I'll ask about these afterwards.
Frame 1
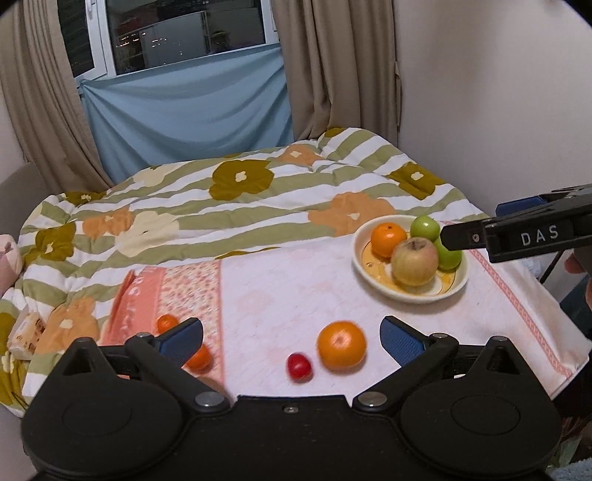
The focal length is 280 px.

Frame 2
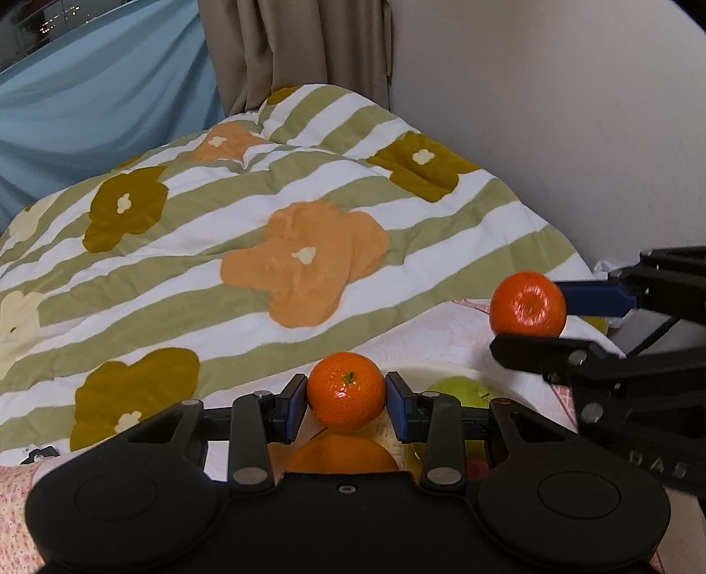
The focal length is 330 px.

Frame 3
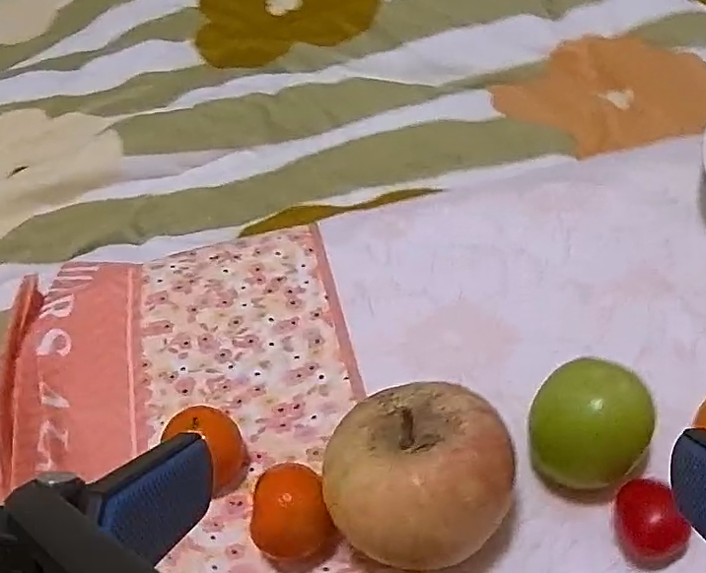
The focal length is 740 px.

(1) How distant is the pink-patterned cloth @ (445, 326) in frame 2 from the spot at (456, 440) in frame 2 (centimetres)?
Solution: The Euclidean distance from the spot at (456, 440) in frame 2 to the pink-patterned cloth @ (445, 326) in frame 2 measures 19.0 cm.
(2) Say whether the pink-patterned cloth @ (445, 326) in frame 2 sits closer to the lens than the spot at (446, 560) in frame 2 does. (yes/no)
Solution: No.
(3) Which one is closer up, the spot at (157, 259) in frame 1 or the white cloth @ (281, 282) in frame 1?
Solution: Between the spot at (157, 259) in frame 1 and the white cloth @ (281, 282) in frame 1, the one more in the foreground is the white cloth @ (281, 282) in frame 1.
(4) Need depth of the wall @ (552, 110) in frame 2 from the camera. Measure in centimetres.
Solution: The z-distance from the camera to the wall @ (552, 110) in frame 2 is 56.3 cm.
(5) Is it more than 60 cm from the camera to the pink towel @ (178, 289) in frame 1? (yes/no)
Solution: No.
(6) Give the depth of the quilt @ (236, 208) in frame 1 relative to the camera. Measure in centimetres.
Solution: The quilt @ (236, 208) in frame 1 is at a depth of 92.1 cm.
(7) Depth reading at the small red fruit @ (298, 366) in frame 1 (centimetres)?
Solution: The small red fruit @ (298, 366) in frame 1 lies at roughly 29.6 cm from the camera.
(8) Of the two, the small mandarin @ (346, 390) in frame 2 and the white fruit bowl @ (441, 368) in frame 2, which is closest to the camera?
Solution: Comparing the small mandarin @ (346, 390) in frame 2 and the white fruit bowl @ (441, 368) in frame 2, the smaller distance from the camera belongs to the small mandarin.
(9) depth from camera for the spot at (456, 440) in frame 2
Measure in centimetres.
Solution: The range from the camera to the spot at (456, 440) in frame 2 is 7.6 cm.
